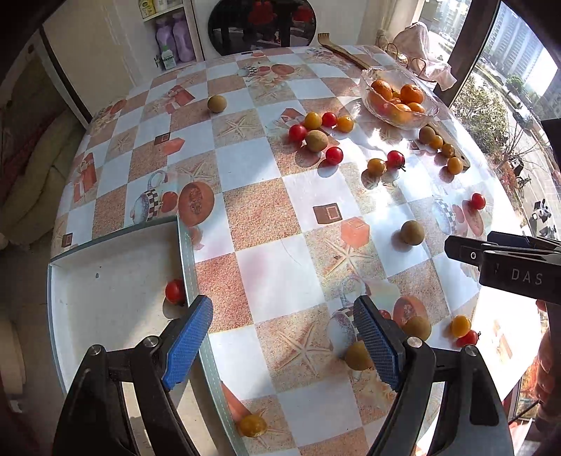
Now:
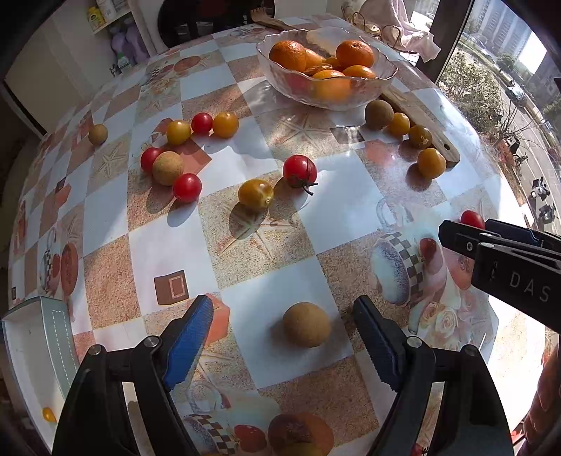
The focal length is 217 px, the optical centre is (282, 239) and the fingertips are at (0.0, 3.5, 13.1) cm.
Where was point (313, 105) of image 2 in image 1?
[391, 123]
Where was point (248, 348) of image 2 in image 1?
[382, 249]
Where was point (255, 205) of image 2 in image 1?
[379, 172]
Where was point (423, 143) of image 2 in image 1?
[450, 154]
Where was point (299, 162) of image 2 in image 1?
[397, 154]
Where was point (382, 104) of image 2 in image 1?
[429, 129]
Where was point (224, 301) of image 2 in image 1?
[365, 221]
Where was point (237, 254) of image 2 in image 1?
[369, 197]
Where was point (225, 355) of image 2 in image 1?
[368, 255]
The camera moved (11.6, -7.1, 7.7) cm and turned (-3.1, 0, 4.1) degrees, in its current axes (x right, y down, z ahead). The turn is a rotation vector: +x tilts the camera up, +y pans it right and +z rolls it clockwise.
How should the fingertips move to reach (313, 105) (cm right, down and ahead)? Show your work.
Same point in image 1: (391, 123)
Lens distortion: too large to triangulate
Estimated depth ≈ 15.7 cm
Right of the camera ≈ 2.6 cm
Down from the camera ≈ -11.4 cm
From the fingertips = (right, down, depth) - fingertips = (2.6, -11.4, 15.7) - (0.0, 3.5, 13.1) = (2.6, -14.9, 2.6) cm
Is that point where the fingertips would close? no
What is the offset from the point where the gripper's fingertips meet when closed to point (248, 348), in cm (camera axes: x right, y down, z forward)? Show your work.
Same point in image 1: (382, 249)
Lens distortion: too large to triangulate
Estimated depth ≈ 11.6 cm
Right of the camera ≈ -2.0 cm
Down from the camera ≈ 6.4 cm
From the fingertips = (right, down, depth) - fingertips = (-2.0, 6.4, 11.6) - (0.0, 3.5, 13.1) = (-2.0, 2.9, -1.5) cm
Is that point where the fingertips would close? no
